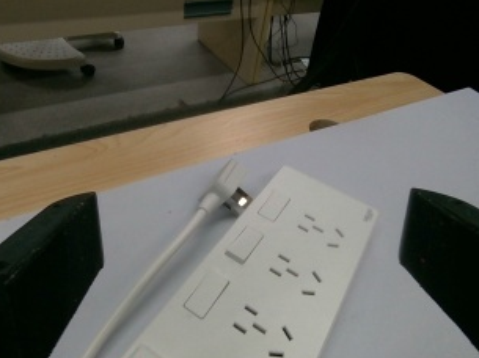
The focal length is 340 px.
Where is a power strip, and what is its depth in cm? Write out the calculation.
Position in the image: (244, 322)
Endpoints: (206, 259), (319, 354)
Size in the image = √((319 - 206)² + (354 - 259)²) = 148 px
True size ≈ 8.3 cm
Distance = focal length · true size / size in the image = 340 · 8.3 / 148 = 19.1 cm
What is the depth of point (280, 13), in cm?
149.6
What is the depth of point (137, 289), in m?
0.204
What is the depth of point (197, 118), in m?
0.407
